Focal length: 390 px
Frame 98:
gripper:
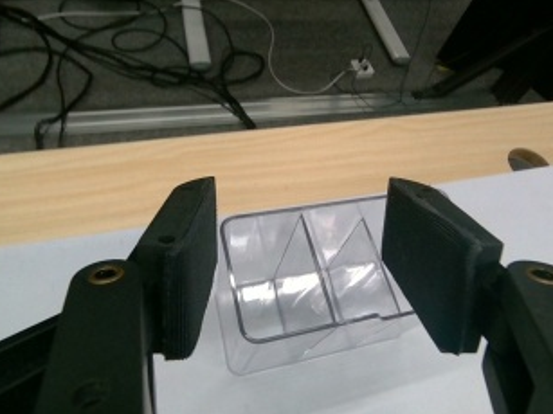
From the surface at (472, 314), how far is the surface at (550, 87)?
1.57 m
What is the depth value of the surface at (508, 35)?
1.22 m
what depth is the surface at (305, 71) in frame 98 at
1.33 m
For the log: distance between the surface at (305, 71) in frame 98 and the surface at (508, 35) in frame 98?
0.65 m
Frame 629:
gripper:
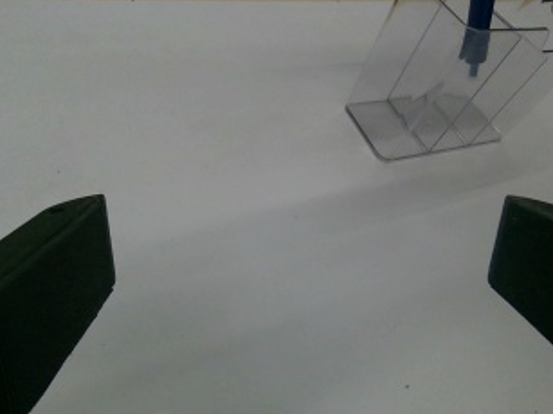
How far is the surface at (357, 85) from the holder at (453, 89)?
0.07 m
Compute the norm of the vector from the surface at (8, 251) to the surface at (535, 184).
0.34 m
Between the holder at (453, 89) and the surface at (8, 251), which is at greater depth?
The holder at (453, 89)
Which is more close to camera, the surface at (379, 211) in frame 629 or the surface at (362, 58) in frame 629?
The surface at (379, 211) in frame 629
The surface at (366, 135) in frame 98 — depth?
0.40 m
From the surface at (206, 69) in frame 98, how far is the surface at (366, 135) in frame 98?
0.98 m
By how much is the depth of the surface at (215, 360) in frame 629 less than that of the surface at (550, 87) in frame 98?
1.13 m
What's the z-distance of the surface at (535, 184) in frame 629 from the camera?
0.30 m
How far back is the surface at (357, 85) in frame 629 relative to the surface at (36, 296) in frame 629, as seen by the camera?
0.21 m
